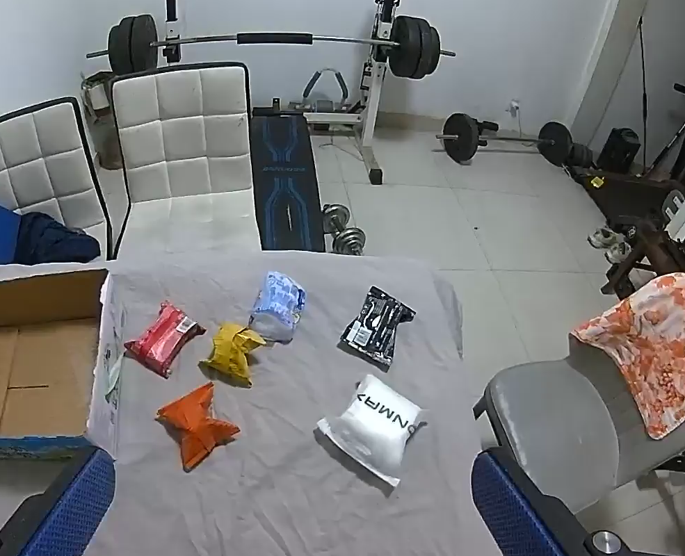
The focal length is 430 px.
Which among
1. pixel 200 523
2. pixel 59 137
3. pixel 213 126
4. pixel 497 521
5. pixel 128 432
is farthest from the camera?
pixel 213 126

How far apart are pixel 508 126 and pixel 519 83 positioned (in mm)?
345

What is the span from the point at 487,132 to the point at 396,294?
91.87 inches

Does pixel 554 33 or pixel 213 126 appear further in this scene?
pixel 554 33

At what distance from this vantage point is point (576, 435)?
36.25 inches

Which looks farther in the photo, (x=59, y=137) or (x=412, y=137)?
(x=412, y=137)

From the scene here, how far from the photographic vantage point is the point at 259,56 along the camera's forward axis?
2.049m

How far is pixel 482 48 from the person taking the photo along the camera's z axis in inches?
87.40

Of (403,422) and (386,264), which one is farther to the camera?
(386,264)

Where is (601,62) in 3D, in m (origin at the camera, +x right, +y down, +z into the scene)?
(1.772, -1.490, 2.222)

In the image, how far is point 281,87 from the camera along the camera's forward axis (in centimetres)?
221.8

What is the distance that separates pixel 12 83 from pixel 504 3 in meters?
2.454

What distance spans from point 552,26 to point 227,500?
113.81 inches

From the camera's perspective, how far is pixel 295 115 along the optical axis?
2106 mm

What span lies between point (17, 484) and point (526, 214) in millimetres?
2443

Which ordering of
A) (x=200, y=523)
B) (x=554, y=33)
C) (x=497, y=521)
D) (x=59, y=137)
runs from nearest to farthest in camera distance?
1. (x=497, y=521)
2. (x=200, y=523)
3. (x=59, y=137)
4. (x=554, y=33)

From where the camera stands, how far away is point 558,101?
255.4 cm

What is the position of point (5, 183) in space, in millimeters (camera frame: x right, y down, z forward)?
(-975, -318, 951)

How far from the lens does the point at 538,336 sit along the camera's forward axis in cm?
167.3

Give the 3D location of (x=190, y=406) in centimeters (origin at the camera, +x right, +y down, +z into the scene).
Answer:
(-20.1, 16.9, 52.1)

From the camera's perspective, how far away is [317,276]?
2.374 feet

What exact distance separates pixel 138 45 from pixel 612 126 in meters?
3.135

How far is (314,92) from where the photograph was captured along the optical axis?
2274mm
